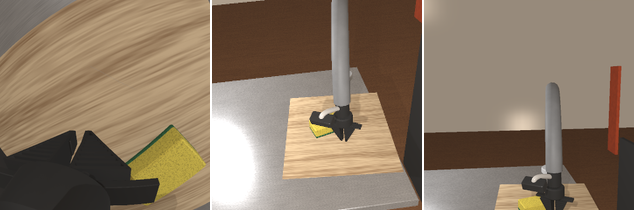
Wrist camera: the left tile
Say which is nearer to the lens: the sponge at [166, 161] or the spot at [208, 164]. the sponge at [166, 161]
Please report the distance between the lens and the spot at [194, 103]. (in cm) roughly 14.8 centimetres
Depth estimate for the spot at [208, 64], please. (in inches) roughly 5.2 inches
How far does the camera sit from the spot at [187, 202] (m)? roughly 0.214 metres
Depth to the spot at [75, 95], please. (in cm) roughly 15.5 centimetres
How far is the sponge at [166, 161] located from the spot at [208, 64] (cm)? roughly 11.9 centimetres
